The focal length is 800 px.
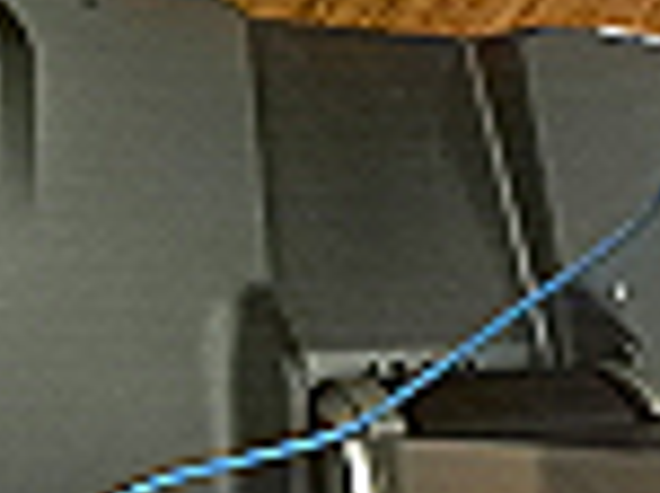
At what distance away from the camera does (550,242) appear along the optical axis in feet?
1.70

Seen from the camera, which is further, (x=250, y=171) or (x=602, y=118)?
(x=602, y=118)

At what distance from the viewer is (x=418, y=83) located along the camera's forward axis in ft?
1.85

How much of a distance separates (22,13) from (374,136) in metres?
0.23

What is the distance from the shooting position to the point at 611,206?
0.54 m

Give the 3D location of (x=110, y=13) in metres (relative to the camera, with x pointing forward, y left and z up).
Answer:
(0.455, 0.124, 0.131)

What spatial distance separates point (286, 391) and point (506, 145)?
26.8cm

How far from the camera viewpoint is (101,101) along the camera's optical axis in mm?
438

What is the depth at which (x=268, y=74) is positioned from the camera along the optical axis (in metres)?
0.52

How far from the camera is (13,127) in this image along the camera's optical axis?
417mm

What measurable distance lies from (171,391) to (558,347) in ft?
0.82

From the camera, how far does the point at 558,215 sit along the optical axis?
0.52 m

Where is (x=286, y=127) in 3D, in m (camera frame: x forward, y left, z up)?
(0.512, 0.028, 0.075)

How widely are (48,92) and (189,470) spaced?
0.22 meters

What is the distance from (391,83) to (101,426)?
12.05 inches

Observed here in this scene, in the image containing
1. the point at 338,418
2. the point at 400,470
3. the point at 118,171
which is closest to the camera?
the point at 400,470

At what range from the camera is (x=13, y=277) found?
15.58 inches

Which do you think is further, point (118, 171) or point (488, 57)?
point (488, 57)

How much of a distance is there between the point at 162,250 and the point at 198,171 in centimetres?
5.0

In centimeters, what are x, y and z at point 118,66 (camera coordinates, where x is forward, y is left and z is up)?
(44.7, 11.7, 10.0)

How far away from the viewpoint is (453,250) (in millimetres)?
525

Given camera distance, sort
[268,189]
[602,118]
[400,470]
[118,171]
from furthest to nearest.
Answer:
[602,118] > [268,189] > [118,171] > [400,470]

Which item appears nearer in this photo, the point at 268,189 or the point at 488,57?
the point at 268,189
